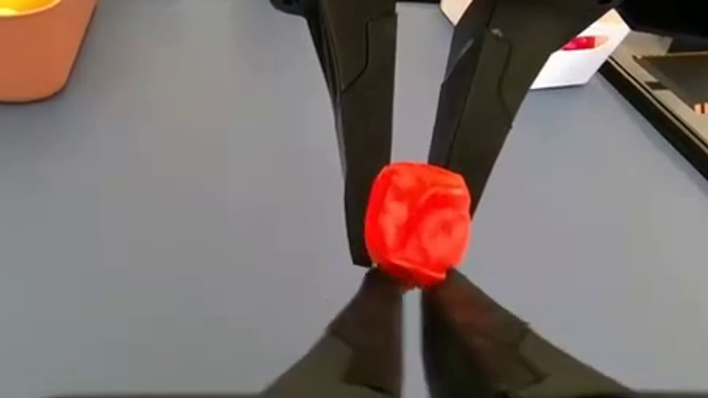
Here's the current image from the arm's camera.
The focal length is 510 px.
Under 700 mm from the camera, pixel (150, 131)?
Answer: yes
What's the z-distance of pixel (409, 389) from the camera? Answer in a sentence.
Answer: Seen from the camera, pixel (409, 389) lies at a depth of 287 mm.
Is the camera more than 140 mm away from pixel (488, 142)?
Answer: no
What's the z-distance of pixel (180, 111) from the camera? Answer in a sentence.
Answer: Pixel (180, 111) sits 409 mm from the camera.
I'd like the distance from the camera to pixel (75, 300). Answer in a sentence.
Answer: The scene depth at pixel (75, 300) is 281 mm.
